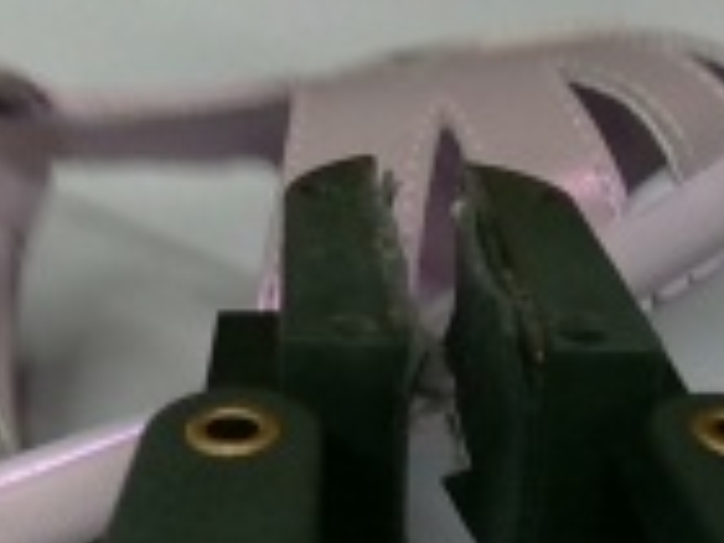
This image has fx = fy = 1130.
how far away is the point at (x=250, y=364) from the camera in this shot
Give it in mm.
Roughly 89 millimeters from the viewpoint.
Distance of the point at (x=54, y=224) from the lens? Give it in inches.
I'd say 8.0 inches.
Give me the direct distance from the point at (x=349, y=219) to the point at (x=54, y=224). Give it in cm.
Best guess: 12.2 centimeters.
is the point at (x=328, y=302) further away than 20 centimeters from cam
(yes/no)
No.
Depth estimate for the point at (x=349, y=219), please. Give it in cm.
9.3 centimeters.
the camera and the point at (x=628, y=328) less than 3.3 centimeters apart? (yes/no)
No.
